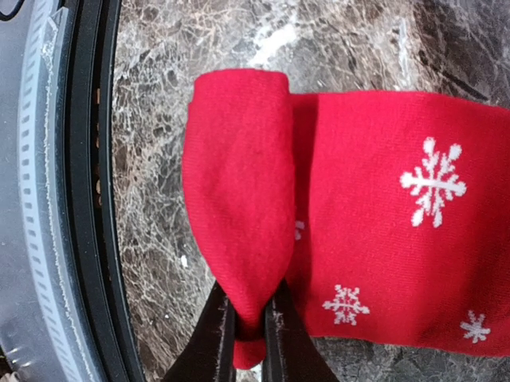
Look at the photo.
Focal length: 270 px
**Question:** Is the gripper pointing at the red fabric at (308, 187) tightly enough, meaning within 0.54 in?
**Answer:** nope

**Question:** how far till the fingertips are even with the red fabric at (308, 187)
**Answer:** 0.6 in

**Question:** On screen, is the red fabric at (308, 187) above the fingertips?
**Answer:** yep

